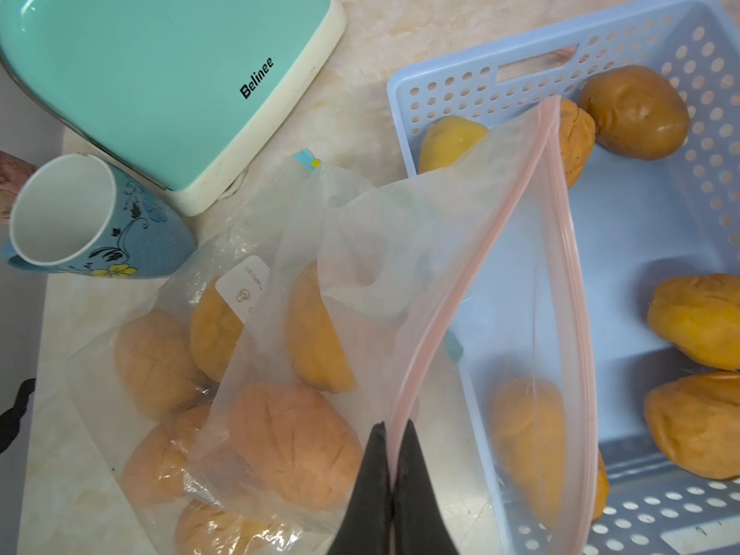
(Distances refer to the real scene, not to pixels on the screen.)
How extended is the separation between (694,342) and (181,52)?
41.6cm

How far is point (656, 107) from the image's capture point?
0.228m

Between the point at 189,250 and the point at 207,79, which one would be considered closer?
the point at 207,79

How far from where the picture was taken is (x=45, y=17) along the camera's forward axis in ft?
0.570

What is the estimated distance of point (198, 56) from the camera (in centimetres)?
23.8

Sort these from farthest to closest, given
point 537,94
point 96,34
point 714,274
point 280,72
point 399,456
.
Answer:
point 280,72 → point 537,94 → point 714,274 → point 96,34 → point 399,456

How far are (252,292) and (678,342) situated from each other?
32.1 centimetres

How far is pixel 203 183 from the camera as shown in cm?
30.0

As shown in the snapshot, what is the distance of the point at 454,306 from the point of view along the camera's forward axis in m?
0.082

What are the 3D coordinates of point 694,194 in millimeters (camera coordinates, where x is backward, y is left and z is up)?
(-251, -284, 68)

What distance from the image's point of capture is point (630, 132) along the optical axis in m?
0.239

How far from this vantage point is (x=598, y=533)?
191 millimetres

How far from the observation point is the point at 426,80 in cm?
23.8

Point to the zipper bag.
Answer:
(373, 231)

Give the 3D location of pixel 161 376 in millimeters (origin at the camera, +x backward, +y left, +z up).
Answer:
(-249, 157, -70)

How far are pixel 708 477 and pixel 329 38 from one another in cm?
46.3

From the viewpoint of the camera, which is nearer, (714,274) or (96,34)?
(96,34)

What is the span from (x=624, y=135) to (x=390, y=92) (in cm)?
19.9
